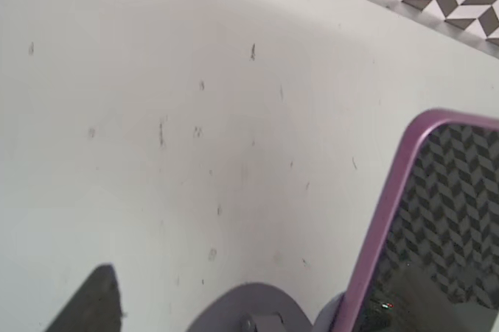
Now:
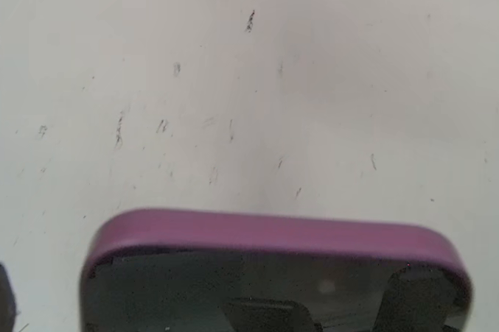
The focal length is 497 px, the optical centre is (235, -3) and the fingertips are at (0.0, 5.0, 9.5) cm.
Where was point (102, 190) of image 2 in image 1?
[152, 186]
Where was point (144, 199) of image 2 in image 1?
[191, 192]
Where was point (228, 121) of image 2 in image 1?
[249, 130]
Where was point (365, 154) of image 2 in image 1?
[349, 158]
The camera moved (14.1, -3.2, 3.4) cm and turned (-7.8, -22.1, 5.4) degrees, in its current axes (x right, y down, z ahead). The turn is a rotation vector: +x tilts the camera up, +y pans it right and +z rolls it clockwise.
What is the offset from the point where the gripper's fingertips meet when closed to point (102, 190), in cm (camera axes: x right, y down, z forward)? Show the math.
Match in image 1: (152, 186)
Lens distortion: small
Corrected for the turn = (152, 186) rotated by (7.8, 22.1, -5.4) degrees = (361, 111)
Disparity in x = 361 - 102 = 259 px
Pixels from centre = 361 - 235 = 126 px
Depth = (focal length * move right - pixels from centre * move ahead) / disparity = (497 * 14.1 - 126 * 3.4) / 259 = (7007.7 - 428.4) / 259 = 6579.3 / 259 = 25.4 cm
Right of the camera: about -6.9 cm
Down from the camera: about 9.3 cm
Offset = (right, down, depth) - fingertips = (-6.9, 9.3, 25.4) - (0.0, 5.0, 9.5) = (-6.9, 4.3, 15.9) cm
Between the fingers? no
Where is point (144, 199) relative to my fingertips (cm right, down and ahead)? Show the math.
Match in image 1: (191, 192)
Lens distortion: small
Corrected for the turn = (191, 192) rotated by (7.8, 22.1, -5.4) degrees = (401, 118)
Disparity in x = 401 - 144 = 257 px
Pixels from centre = 401 - 235 = 166 px
Depth = (focal length * move right - pixels from centre * move ahead) / disparity = (497 * 14.1 - 166 * 3.4) / 257 = (7007.7 - 564.4) / 257 = 6443.3 / 257 = 25.1 cm
Right of the camera: about -4.7 cm
Down from the camera: about 9.6 cm
Offset = (right, down, depth) - fingertips = (-4.7, 9.6, 25.1) - (0.0, 5.0, 9.5) = (-4.7, 4.6, 15.6) cm
Between the fingers? no
